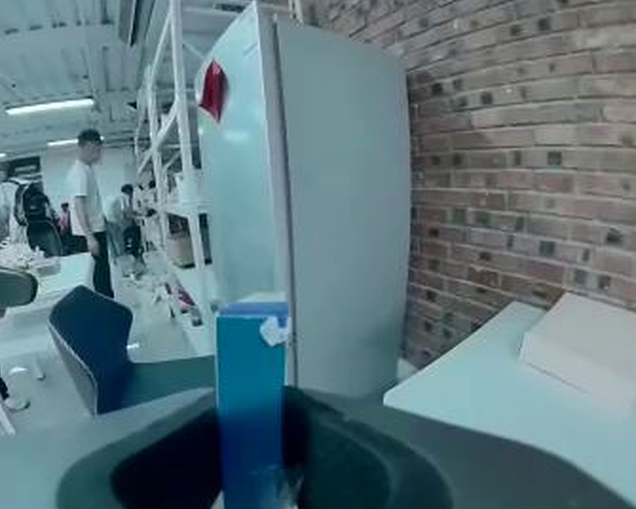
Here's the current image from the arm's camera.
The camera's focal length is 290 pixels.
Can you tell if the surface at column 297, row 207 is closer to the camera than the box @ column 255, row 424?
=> No
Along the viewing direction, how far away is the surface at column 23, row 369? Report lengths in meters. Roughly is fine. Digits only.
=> 1.24
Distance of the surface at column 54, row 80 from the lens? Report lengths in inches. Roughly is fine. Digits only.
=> 88
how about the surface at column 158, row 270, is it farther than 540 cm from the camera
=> No
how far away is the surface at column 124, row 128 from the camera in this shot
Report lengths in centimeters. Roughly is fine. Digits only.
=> 321
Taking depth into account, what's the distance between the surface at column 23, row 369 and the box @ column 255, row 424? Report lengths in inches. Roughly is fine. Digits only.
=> 94
